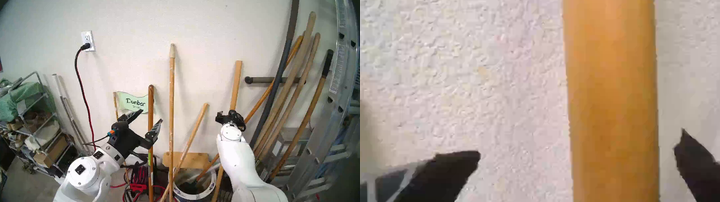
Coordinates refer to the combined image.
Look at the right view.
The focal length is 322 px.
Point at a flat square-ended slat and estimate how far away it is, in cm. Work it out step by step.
Position in the image: (607, 23)
Edge pixels: (566, 79), (656, 74)
Apparent size = √((656 - 566)² + (79 - 74)²) = 90 px
Physical size ≈ 2.8 cm
Depth = focal length × physical size / apparent size = 322 × 2.8 / 90 = 10.0 cm
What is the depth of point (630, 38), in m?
0.10
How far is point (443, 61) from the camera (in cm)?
18.1
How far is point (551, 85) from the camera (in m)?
0.20
